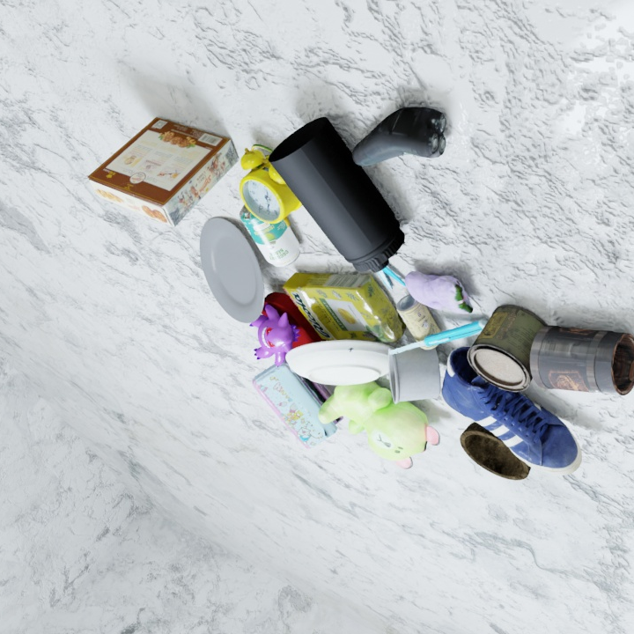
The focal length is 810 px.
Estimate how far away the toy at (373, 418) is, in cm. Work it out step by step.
Edge pixels: (335, 387), (435, 445)
Real size across the view ≈ 20.2 cm
Size in pixels = sqrt((435 - 335)^2 + (445 - 387)^2) = 116 px
Depth = focal length * real size / size in pixels = 810 * 20.2 / 116 = 141.1 cm
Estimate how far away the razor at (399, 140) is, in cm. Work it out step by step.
Edge pixels: (353, 150), (446, 138)
Real size across the view ≈ 10.5 cm
Size in pixels = sqrt((446 - 353)^2 + (150 - 138)^2) = 94 px
Depth = focal length * real size / size in pixels = 810 * 10.5 / 94 = 90.5 cm
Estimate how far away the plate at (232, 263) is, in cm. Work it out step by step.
Edge pixels: (213, 217), (250, 322)
Real size across the view ≈ 18.1 cm
Size in pixels = sqrt((250 - 213)^2 + (322 - 217)^2) = 111 px
Depth = focal length * real size / size in pixels = 810 * 18.1 / 111 = 132.1 cm
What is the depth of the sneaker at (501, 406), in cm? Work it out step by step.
Edge pixels: (446, 366), (576, 468)
Real size across the view ≈ 23.4 cm
Size in pixels = sqrt((576 - 446)^2 + (468 - 366)^2) = 165 px
Depth = focal length * real size / size in pixels = 810 * 23.4 / 165 = 114.9 cm
